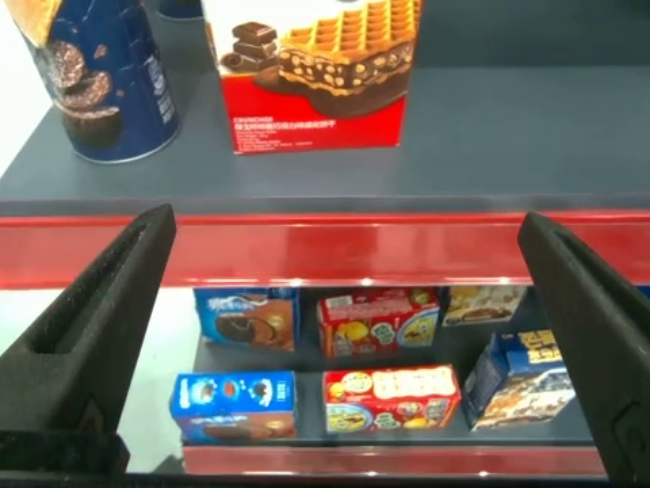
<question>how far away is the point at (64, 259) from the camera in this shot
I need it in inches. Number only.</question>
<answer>8.6</answer>
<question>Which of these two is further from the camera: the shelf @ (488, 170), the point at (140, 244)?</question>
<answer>shelf @ (488, 170)</answer>
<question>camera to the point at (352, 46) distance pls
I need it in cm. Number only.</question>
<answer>20.1</answer>
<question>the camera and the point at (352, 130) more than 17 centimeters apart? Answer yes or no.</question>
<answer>yes</answer>
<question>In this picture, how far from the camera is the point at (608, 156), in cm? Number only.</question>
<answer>23.7</answer>
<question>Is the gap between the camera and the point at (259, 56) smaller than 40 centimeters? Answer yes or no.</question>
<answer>yes</answer>
